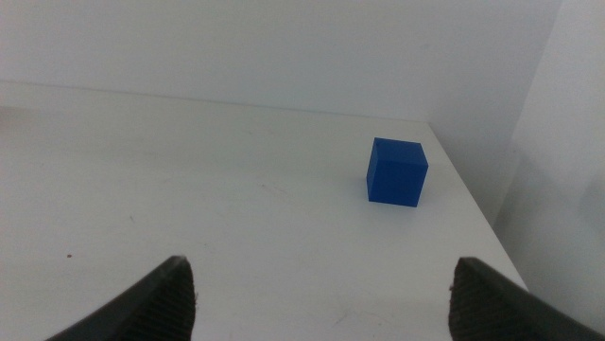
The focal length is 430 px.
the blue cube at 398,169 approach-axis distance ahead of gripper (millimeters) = 303
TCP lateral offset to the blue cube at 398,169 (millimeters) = 88 right
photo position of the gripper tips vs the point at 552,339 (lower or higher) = higher
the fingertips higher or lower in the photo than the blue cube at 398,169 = lower
